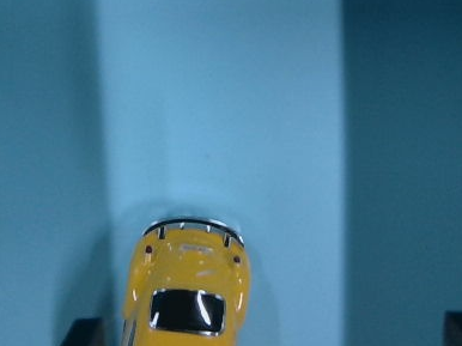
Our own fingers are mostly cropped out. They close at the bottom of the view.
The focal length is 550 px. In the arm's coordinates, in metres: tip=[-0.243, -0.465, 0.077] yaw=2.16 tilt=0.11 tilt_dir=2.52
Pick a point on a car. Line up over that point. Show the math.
Car: pixel (184, 307)
Spot straight below the gripper: (244, 270)
Gap right in the image ≈ -0.024 m
Gap up in the image ≈ -0.007 m
Image right, in the arm's axes = (cos(yaw), sin(yaw)) = (cos(2.16), sin(2.16)) = (-0.556, 0.831)
Image up, in the arm's axes = (-sin(yaw), cos(yaw)) = (-0.831, -0.556)
Move = gap right × image right + gap up × image up = -0.024 × (-0.556, 0.831) + (-0.007) × (-0.831, -0.556) = (0.019, -0.016) m
Goal = tip + move = (-0.243, -0.465) + (0.019, -0.016) = (-0.224, -0.481) m
Length of the move = √(0.019² + (-0.016)²) = 0.025 m
Lined up to begin with (within 0.02 m)? 0.025 ≥ 0.02, so no
